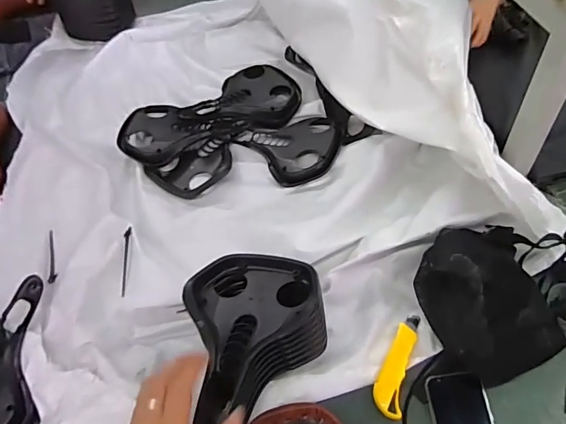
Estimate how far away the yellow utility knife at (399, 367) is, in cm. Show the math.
Edge pixels: (411, 315), (390, 419)
True size parallel to the image plane ≈ 15.0 cm
Size in pixels = sqrt((411 - 390)^2 + (419 - 315)^2) = 106 px
Focal length ≈ 440 px
Depth = focal length * true size / size in pixels = 440 * 15.0 / 106 = 62.3 cm
